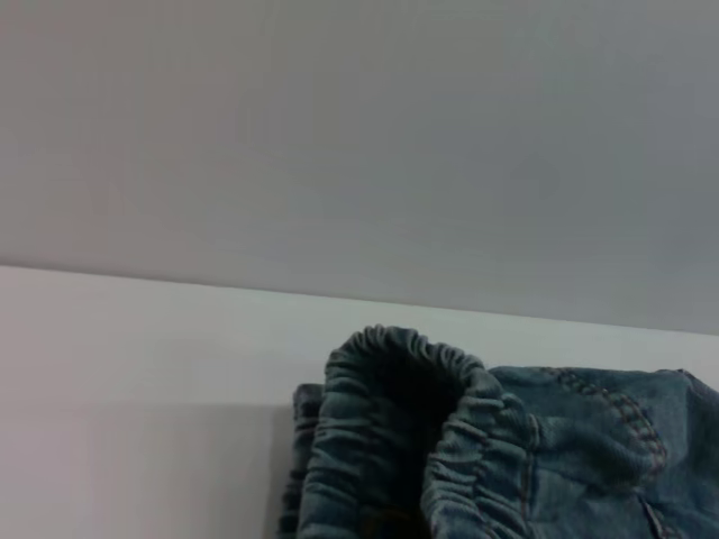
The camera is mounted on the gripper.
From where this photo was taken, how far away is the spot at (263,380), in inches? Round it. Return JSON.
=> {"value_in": 12}
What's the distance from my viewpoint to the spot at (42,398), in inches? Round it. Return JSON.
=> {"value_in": 10}
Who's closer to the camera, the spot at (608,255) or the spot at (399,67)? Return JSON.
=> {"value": "spot at (399,67)"}
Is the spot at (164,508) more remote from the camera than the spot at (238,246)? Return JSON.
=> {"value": false}
